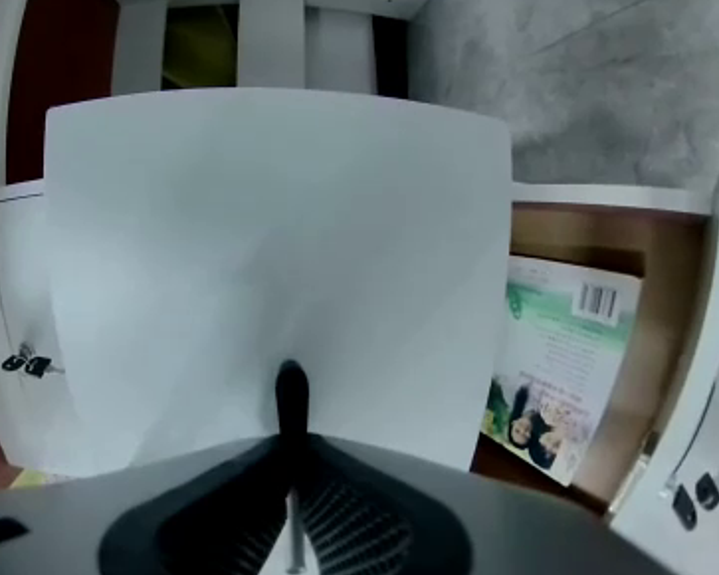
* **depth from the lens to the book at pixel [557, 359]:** 273 mm
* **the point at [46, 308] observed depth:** 175 mm
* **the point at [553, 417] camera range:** 274 mm
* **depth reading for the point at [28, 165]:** 245 mm
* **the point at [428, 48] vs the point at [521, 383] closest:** the point at [521, 383]
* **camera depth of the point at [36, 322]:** 173 mm
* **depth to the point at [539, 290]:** 288 mm
